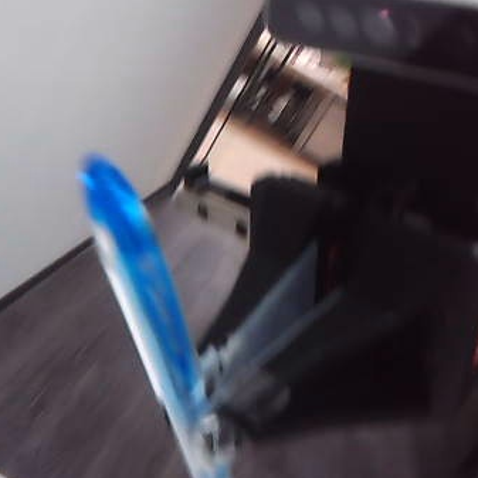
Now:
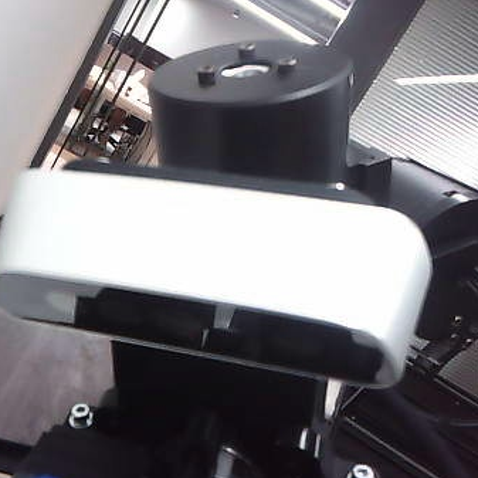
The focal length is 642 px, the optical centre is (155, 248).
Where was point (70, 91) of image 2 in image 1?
[238, 58]
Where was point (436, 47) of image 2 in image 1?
out of view
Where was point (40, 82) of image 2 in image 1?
[210, 48]
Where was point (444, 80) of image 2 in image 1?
out of view
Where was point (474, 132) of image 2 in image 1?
out of view
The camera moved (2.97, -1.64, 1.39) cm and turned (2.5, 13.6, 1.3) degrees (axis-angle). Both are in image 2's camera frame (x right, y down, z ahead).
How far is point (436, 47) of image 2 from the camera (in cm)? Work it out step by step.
Same point in image 1: out of view, so can't triangulate
Estimated depth: about 233.6 cm
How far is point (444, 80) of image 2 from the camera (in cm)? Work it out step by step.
Same point in image 1: out of view, so can't triangulate
Estimated depth: about 236.0 cm
